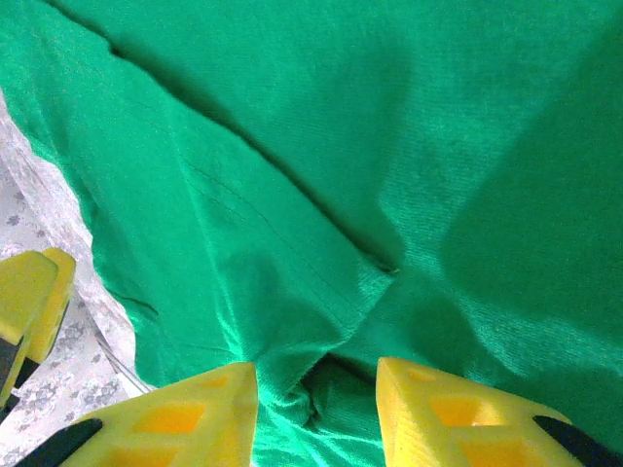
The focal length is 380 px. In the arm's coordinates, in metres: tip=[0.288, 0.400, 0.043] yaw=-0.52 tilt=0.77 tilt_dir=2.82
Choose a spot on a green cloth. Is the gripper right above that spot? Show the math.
Green cloth: pixel (323, 187)
Spot straight below the gripper: (363, 333)
Error right in the image ~ -0.017 m
Error up in the image ~ 0.038 m
Image right, in the arm's axes = (cos(yaw), sin(yaw)) = (cos(-0.52), sin(-0.52)) = (0.868, -0.497)
Image up, in the arm's axes = (-sin(yaw), cos(yaw)) = (0.497, 0.868)
Move = error right * image right + error up * image up = -0.017 * (0.868, -0.497) + 0.038 * (0.497, 0.868) = (0.004, 0.041) m
Target = tip + move = (0.288, 0.400) + (0.004, 0.041) = (0.292, 0.441) m
Distance to move = sqrt(0.004**2 + 0.041**2) = 0.041 m
Lined up (within 0.02 m)? 0.041 >= 0.02, so no
